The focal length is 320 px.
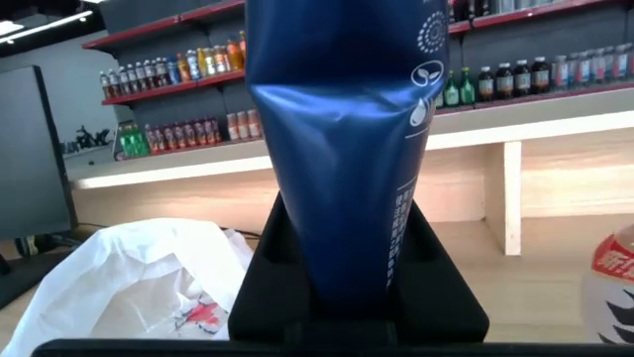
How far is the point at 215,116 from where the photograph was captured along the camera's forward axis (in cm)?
216.1

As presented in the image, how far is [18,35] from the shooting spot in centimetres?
410.3

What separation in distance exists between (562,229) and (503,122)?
20.5 centimetres

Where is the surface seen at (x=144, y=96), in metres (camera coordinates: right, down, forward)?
(-1.143, -0.535, 2.125)

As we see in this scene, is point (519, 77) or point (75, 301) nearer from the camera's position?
point (75, 301)

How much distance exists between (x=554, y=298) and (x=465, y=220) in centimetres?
19.4

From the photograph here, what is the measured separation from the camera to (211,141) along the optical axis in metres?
2.004

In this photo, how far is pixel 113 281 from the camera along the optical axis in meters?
0.469

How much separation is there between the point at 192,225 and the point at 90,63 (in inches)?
180.21

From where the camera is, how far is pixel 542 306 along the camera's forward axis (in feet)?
1.145

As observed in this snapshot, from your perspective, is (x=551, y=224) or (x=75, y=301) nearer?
(x=75, y=301)

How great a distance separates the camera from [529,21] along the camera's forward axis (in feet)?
5.627

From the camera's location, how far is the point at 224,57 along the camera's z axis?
6.719ft

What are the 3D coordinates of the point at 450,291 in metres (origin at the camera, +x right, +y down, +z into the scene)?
(0.030, 0.025, 0.072)

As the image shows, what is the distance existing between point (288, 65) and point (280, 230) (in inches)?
2.03

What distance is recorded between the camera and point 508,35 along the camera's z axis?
1.750 metres

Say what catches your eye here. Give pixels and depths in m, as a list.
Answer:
- tube (346,149): 0.052 m

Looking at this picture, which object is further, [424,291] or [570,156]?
[570,156]
